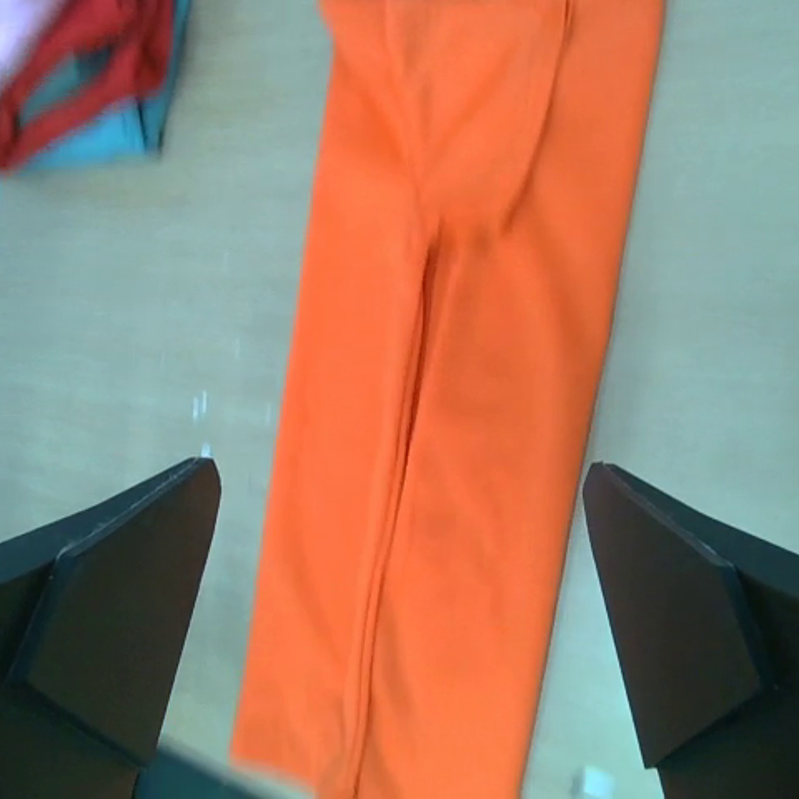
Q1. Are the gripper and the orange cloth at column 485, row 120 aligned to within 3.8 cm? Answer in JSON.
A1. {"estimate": false}

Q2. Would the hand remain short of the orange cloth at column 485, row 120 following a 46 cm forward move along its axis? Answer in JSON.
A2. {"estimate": false}

